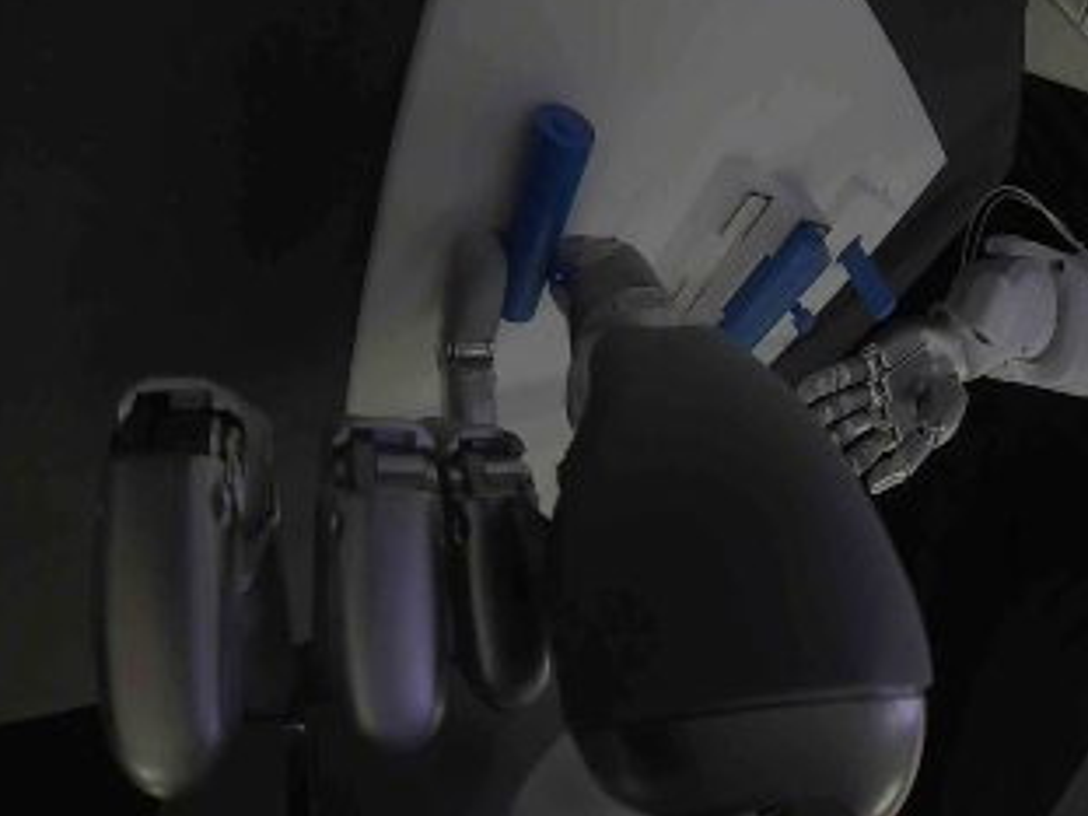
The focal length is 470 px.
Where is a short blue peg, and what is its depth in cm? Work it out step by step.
Position in the image: (544, 208)
Edge pixels: (515, 319), (568, 105)
Span in pixels = sqrt((568 - 515)^2 + (319 - 105)^2) = 220 px
Actual span: about 5.5 cm
Depth = focal length * actual span / span in pixels = 470 * 5.5 / 220 = 11.8 cm
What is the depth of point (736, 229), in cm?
16.3
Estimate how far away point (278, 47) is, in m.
0.070
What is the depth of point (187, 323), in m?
0.099
